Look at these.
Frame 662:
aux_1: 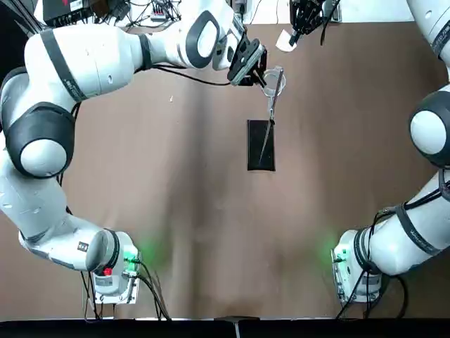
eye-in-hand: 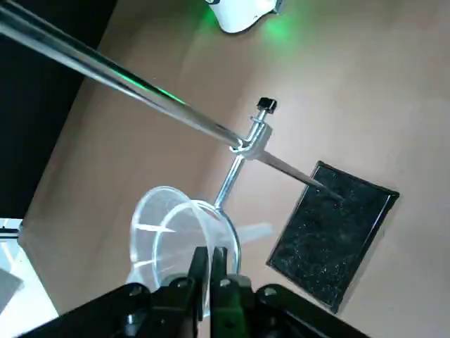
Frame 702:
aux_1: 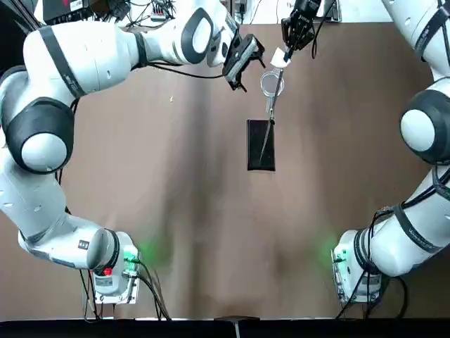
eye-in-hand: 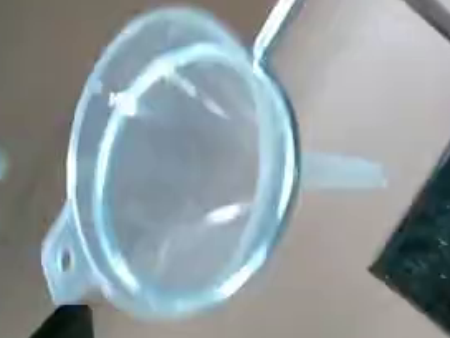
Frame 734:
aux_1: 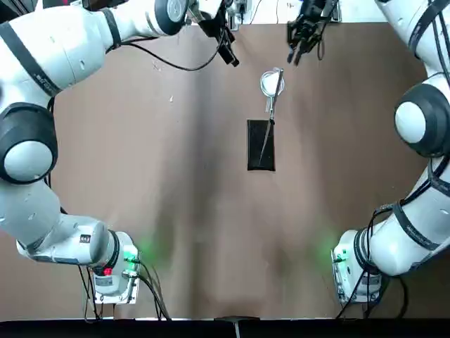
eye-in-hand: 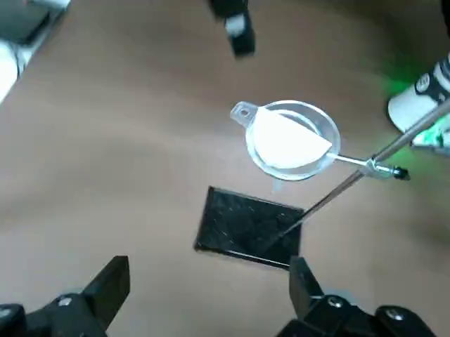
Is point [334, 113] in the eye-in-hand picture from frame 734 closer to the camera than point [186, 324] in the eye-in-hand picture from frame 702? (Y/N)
N

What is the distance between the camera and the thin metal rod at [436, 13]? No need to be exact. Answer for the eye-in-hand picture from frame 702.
9 inches

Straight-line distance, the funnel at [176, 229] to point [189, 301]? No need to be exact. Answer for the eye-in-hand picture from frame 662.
5 inches

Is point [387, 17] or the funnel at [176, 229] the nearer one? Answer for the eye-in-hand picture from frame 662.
the funnel at [176, 229]

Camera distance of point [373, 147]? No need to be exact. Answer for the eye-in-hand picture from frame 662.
17 inches

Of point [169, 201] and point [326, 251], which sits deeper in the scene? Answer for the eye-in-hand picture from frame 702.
point [326, 251]

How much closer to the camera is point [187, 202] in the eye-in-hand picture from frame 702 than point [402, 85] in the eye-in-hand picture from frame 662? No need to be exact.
9 inches

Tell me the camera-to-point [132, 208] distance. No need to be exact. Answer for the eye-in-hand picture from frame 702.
9 inches

